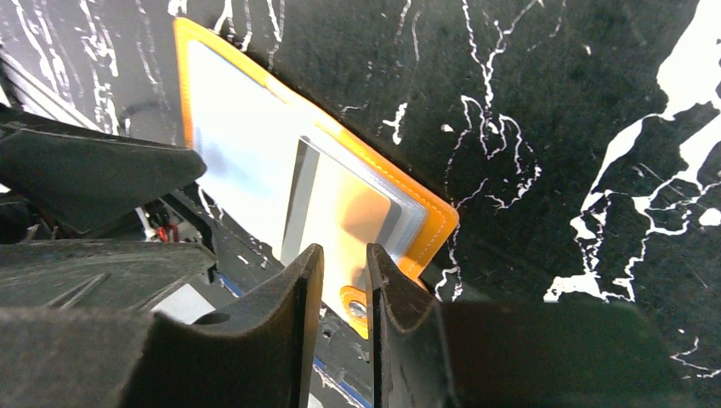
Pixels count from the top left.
At what distance from the camera does the spot at 691,332 appear? A rough figure will do. Write numbers in words.
Ten centimetres.

Could you check if the spot at 422,254 is closer to the camera than 31 centimetres? Answer yes or no.
Yes.

Of the spot at 309,67 and the spot at 645,256, which lies nearer to the camera?
The spot at 645,256.

how far away is the spot at 691,332 from the spot at 309,67
A rough figure will do. Write numbers in words.
Fifteen centimetres.

